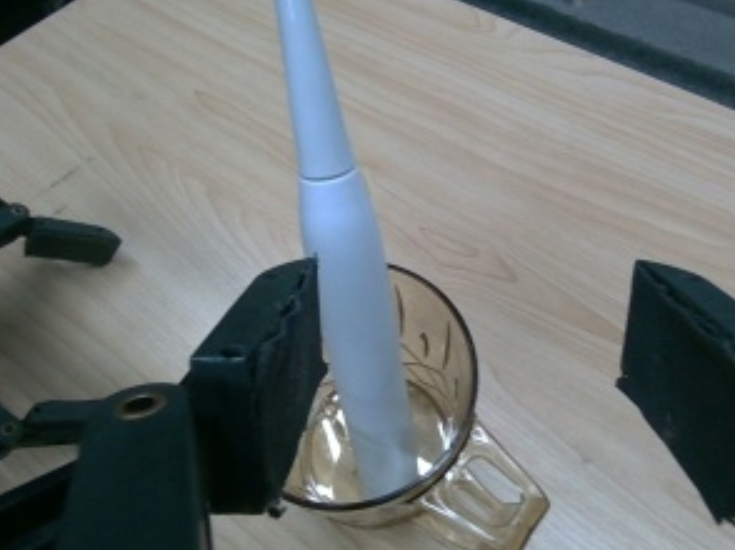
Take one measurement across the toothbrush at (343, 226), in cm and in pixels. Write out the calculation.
Physical size ≈ 2.0 cm
Edge pixels: (303, 234), (374, 220)
Size in pixels = sqrt((374 - 303)^2 + (234 - 220)^2) = 72 px
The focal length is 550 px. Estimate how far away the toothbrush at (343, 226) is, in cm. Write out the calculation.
Depth = focal length * physical size / size in pixels = 550 * 2.0 / 72 = 15.3 cm
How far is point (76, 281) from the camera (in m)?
0.293
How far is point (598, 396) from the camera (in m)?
0.257
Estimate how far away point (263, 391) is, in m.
0.068
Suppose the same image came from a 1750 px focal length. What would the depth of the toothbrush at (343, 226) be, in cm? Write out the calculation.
Depth = focal length * physical size / size in pixels = 1750 * 2.0 / 72 = 48.6 cm
